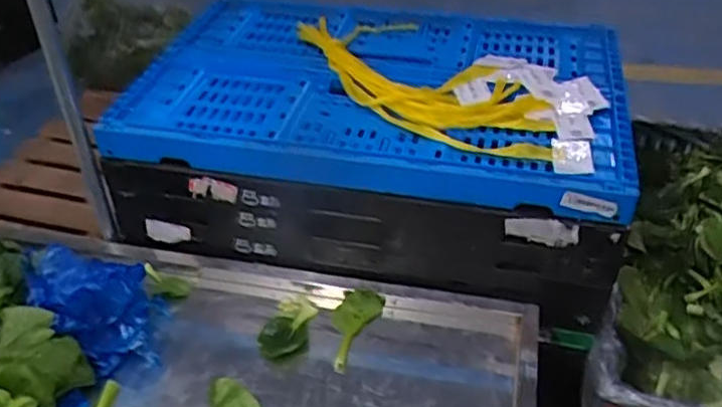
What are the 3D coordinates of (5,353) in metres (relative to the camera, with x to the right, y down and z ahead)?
(-0.331, 0.140, 0.628)

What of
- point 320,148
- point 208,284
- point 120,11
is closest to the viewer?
point 320,148

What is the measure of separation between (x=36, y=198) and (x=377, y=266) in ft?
4.399

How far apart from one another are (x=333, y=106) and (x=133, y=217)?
0.898 ft

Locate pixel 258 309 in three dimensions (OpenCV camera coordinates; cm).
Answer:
(-12.0, 12.4, 79.3)

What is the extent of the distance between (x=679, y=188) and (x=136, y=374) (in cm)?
70.9

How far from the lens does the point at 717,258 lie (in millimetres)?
755

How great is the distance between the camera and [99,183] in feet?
2.556

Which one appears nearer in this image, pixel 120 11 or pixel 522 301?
pixel 522 301

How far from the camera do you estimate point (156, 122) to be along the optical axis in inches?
29.45

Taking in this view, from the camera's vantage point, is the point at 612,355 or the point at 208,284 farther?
the point at 208,284

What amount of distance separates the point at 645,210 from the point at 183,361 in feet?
1.922

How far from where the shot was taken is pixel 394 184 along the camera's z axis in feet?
2.252

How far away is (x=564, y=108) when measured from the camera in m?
0.725

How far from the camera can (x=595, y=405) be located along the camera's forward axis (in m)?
0.694

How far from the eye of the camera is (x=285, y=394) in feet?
2.236

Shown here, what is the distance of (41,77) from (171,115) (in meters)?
1.465

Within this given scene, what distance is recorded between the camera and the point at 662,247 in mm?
795

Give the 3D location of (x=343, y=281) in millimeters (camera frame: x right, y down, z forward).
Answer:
(-20, 90, 777)

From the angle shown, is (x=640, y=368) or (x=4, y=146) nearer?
(x=640, y=368)

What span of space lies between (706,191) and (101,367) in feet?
2.419

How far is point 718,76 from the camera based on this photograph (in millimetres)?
2091

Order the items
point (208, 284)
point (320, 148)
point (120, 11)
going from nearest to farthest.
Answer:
1. point (320, 148)
2. point (208, 284)
3. point (120, 11)
